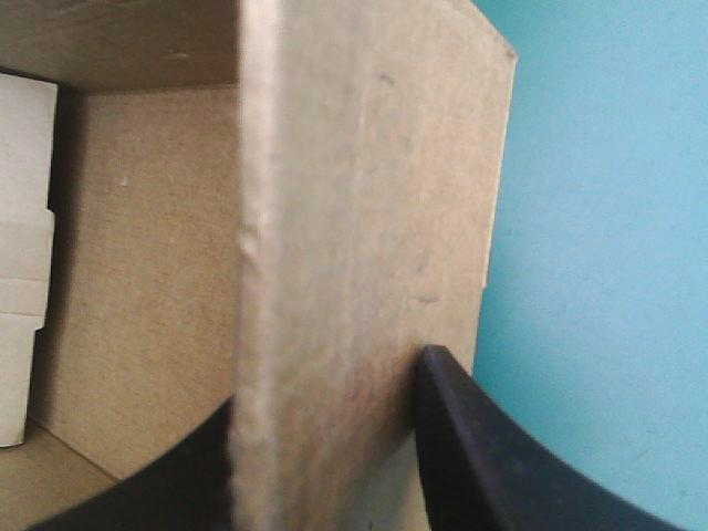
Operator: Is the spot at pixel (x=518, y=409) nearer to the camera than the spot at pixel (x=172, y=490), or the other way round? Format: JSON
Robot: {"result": "spot at pixel (x=172, y=490)"}
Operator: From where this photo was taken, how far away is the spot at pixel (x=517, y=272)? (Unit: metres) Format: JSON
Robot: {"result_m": 0.288}
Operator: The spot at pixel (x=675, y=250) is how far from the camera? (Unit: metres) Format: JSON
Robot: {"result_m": 0.268}
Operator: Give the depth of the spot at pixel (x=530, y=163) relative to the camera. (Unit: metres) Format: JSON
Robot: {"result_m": 0.295}
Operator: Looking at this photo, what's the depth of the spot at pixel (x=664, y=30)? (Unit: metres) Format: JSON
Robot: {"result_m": 0.288}
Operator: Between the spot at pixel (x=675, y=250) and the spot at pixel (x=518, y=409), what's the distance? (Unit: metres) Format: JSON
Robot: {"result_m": 0.109}
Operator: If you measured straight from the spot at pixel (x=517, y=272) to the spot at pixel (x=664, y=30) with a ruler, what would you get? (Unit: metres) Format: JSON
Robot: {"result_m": 0.148}
